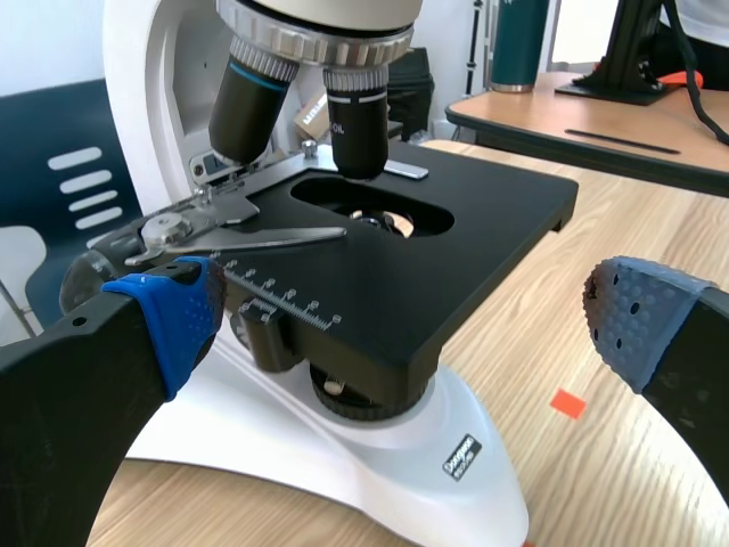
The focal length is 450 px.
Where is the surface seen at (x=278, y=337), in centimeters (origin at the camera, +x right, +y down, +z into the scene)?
(-2.7, 1.7, 13.4)

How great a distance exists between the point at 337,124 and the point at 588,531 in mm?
250

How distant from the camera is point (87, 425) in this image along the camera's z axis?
0.072 metres

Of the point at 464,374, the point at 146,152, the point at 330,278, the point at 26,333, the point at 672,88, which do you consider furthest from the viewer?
the point at 26,333

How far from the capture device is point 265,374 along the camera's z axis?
0.250 m

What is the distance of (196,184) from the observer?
0.224 m

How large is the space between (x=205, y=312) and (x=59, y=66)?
1245 mm

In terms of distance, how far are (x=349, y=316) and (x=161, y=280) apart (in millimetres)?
53

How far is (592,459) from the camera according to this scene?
0.913ft

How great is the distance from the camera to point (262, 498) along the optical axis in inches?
10.61

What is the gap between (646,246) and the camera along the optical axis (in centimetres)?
46.6

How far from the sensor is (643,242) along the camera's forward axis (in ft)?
1.549

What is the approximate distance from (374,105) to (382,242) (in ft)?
0.157

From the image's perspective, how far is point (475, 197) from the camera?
0.611 feet

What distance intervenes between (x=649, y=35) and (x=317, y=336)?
1.071 metres

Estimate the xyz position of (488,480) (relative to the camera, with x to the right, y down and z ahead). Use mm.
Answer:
(59, 98, 219)

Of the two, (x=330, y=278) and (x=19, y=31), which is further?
(x=19, y=31)

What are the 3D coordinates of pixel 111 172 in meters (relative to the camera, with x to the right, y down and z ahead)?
(-0.629, -0.267, 1.087)

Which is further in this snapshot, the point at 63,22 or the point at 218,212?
the point at 63,22

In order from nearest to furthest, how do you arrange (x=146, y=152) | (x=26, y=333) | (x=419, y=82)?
(x=146, y=152)
(x=26, y=333)
(x=419, y=82)

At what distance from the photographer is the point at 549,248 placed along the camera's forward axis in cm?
47.1

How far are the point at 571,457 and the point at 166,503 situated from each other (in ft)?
0.827

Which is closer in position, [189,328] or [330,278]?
[189,328]
